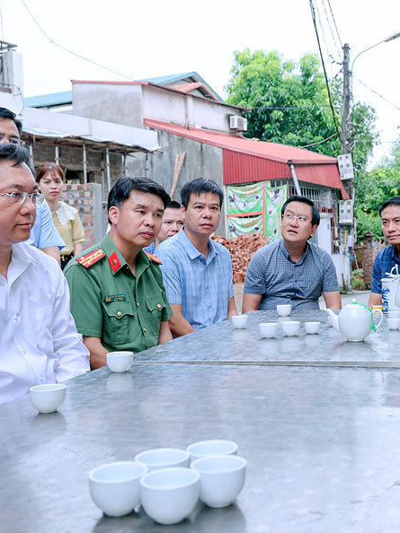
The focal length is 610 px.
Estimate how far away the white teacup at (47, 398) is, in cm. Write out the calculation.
Edges: (29, 394), (66, 394)
True size ≈ 10.6 cm
Size in the image = 66 - 29 = 37 px
Depth = focal length * true size / size in the image = 610 * 10.6 / 37 = 174.8 cm
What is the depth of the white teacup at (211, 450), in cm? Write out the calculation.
Edges: (187, 453), (237, 444)
True size ≈ 10.5 cm
Size in the image = sqrt((237 - 187)^2 + (453 - 444)^2) = 51 px
Depth = focal length * true size / size in the image = 610 * 10.5 / 51 = 125.6 cm
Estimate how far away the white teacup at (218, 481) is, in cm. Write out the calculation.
Edges: (190, 467), (246, 466)
True size ≈ 10.1 cm
Size in the image = sqrt((246 - 190)^2 + (467 - 466)^2) = 56 px
Depth = focal length * true size / size in the image = 610 * 10.1 / 56 = 110.0 cm
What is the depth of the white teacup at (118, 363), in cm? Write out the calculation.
Edges: (106, 361), (133, 361)
True size ≈ 10.4 cm
Size in the image = 133 - 106 = 27 px
Depth = focal length * true size / size in the image = 610 * 10.4 / 27 = 235.0 cm
